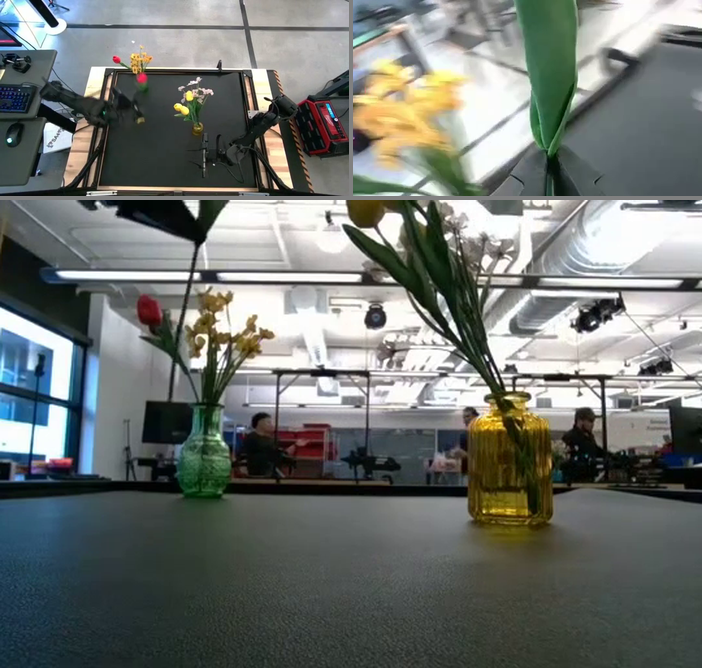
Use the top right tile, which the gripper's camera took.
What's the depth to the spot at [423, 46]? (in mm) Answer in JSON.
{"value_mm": 4609}

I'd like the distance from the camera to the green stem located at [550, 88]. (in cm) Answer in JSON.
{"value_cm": 9.8}

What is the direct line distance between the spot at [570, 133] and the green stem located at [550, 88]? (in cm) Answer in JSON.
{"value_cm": 46.2}

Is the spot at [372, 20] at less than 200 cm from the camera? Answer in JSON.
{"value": false}

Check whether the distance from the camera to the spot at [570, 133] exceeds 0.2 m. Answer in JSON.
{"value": true}

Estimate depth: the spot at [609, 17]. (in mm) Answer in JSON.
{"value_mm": 3316}

